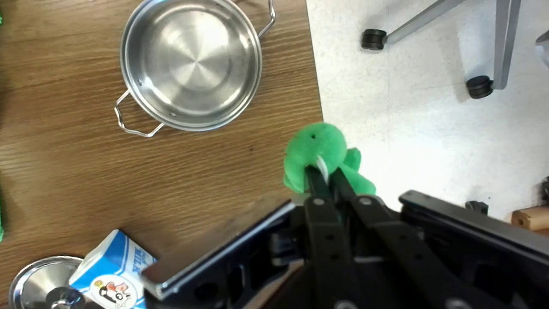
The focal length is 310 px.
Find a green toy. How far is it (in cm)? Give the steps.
Position in the image: (318, 143)
Edge pixels: (284, 157), (361, 159)
Apparent size = √((361 − 284)² + (159 − 157)²) = 77 px
Real size ≈ 4.4 cm
Depth = focal length × real size / apparent size = 310 × 4.4 / 77 = 17.7 cm
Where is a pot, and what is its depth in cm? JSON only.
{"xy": [193, 68], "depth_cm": 24.9}
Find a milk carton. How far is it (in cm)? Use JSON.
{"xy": [118, 268], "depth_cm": 25.0}
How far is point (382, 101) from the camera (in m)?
0.99
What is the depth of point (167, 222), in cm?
29.3
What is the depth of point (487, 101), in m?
1.02
